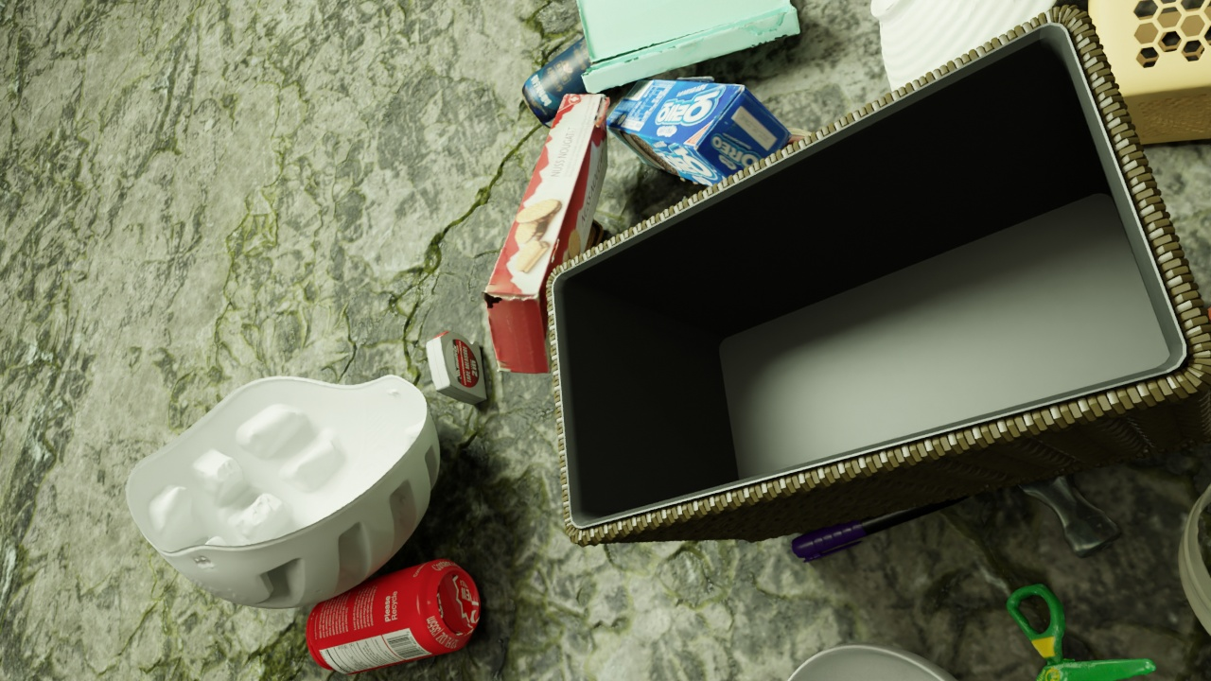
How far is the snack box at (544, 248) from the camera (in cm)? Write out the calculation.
Edge pixels: (593, 95), (505, 371)
Real size ≈ 22.3 cm
Size in the image = √((593 - 505)² + (371 - 95)²) = 290 px
Focal length ≈ 870 px
Depth = focal length × real size / size in the image = 870 × 22.3 / 290 = 66.9 cm
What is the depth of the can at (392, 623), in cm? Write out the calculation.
Edge pixels: (307, 646), (479, 595)
Real size ≈ 15.2 cm
Size in the image = √((479 - 307)² + (646 - 595)²) = 179 px
Depth = focal length × real size / size in the image = 870 × 15.2 / 179 = 73.9 cm
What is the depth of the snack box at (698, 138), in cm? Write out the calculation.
Edge pixels: (609, 131), (790, 131)
Real size ≈ 14.3 cm
Size in the image = 790 - 609 = 181 px
Depth = focal length × real size / size in the image = 870 × 14.3 / 181 = 68.7 cm
